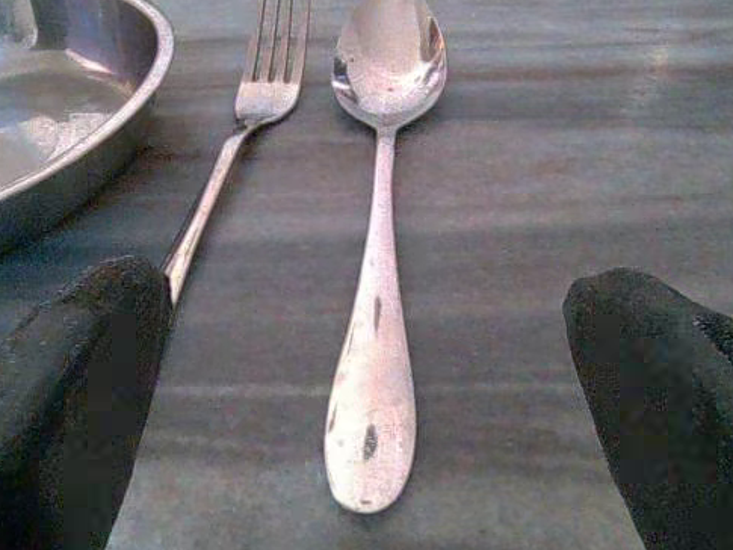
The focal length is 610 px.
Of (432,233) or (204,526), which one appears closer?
(204,526)

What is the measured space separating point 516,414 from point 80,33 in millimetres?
216

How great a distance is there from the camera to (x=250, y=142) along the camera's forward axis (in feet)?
0.678

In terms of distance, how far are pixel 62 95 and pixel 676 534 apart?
23.9 centimetres

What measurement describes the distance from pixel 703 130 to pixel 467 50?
0.297 feet

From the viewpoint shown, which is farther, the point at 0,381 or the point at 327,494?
the point at 327,494

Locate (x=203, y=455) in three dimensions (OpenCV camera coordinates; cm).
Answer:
(-3.6, 3.9, 13.0)

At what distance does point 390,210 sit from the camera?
0.176 meters

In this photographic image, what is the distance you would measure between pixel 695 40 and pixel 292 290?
7.48 inches

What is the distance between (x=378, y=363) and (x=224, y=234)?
65mm

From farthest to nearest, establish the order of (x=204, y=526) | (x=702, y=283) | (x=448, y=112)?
(x=448, y=112)
(x=702, y=283)
(x=204, y=526)

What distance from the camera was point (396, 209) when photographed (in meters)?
0.180

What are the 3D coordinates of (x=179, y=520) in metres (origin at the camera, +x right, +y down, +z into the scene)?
(-0.038, 0.050, 0.121)

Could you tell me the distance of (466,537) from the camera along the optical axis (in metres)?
0.117

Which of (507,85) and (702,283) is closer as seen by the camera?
(702,283)

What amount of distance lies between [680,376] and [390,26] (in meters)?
0.178

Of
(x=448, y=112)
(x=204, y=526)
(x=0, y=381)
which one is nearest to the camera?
(x=0, y=381)

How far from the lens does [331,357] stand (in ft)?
0.478

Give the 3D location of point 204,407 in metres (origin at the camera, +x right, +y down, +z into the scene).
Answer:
(-0.037, 0.030, 0.138)

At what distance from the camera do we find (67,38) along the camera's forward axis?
23.2cm

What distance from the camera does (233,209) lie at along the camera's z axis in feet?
0.601

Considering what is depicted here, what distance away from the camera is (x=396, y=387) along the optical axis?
0.137 m

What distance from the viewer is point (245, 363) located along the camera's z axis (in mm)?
145
